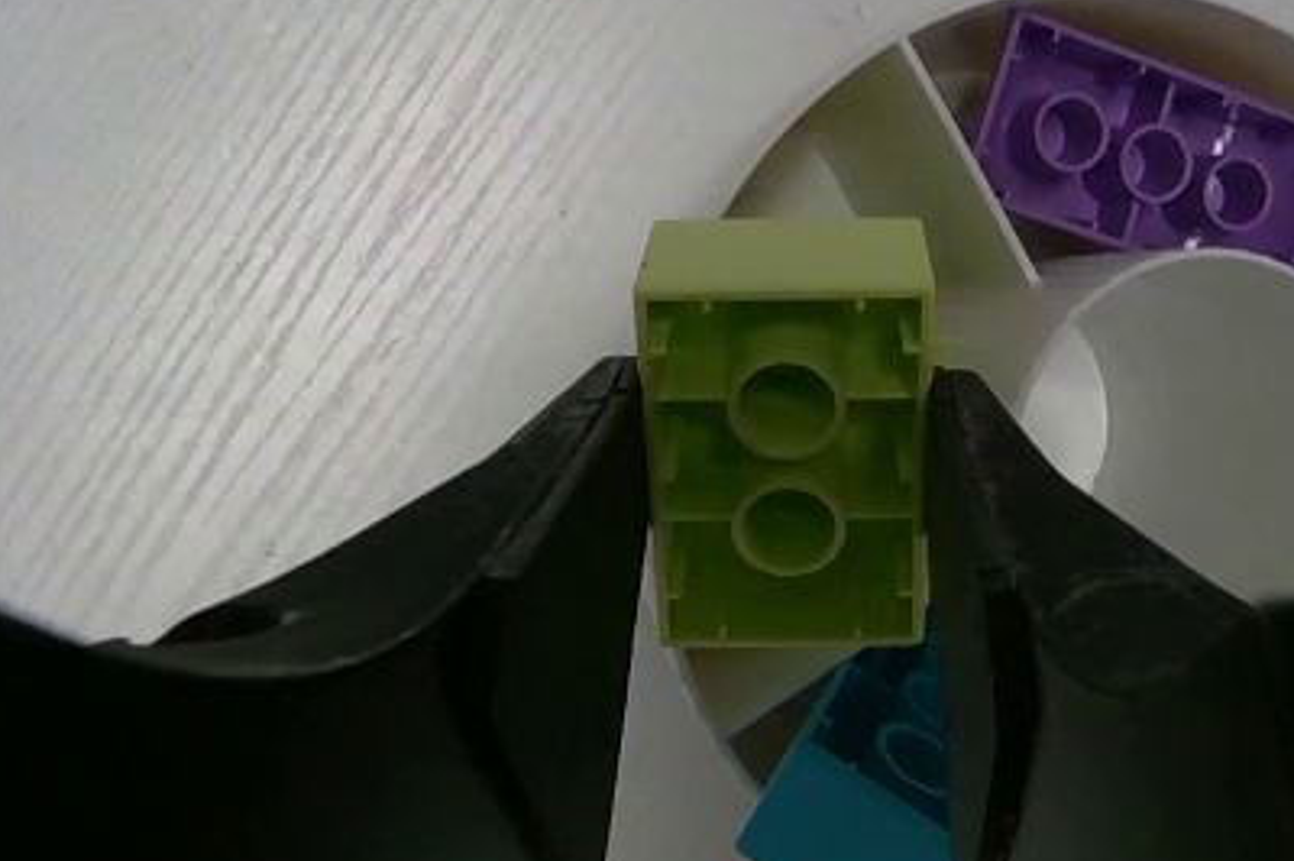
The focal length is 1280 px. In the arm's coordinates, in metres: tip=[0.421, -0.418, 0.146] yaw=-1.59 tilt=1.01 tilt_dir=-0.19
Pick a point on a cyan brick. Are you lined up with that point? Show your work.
Cyan brick: pixel (855, 836)
Where the gripper would land if it went straight down: (790, 391)
Offset right in the image ~ 0.011 m
Offset up in the image ~ -0.056 m
Image right, in the arm's axes = (cos(yaw), sin(yaw)) = (cos(-1.59), sin(-1.59)) = (-0.019, -1.000)
Image up, in the arm's axes = (-sin(yaw), cos(yaw)) = (1.000, -0.019)
Move = offset right * image right + offset up * image up = 0.011 * (-0.019, -1.000) + (-0.056) * (1.000, -0.019) = (-0.056, -0.010) m
Target = tip + move = (0.421, -0.418) + (-0.056, -0.010) = (0.365, -0.428) m
Length of the move = sqrt((-0.056)**2 + (-0.010)**2) = 0.057 m
Lined up (within 0.02 m)? 0.057 >= 0.02, so no
